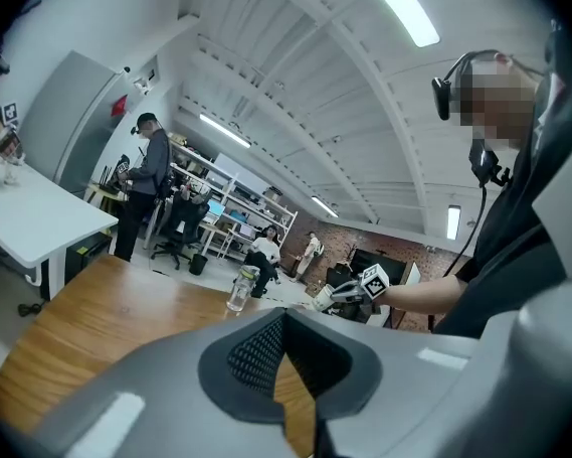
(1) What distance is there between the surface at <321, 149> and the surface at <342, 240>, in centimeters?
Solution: approx. 282.3 cm
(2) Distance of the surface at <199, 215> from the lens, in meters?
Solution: approx. 1.964 m
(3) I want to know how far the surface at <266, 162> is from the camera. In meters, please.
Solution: approx. 3.833 m
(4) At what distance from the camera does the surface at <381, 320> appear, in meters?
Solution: approx. 2.629 m
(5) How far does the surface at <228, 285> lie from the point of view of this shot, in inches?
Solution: approx. 89.9 in
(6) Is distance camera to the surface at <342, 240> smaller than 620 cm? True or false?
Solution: true
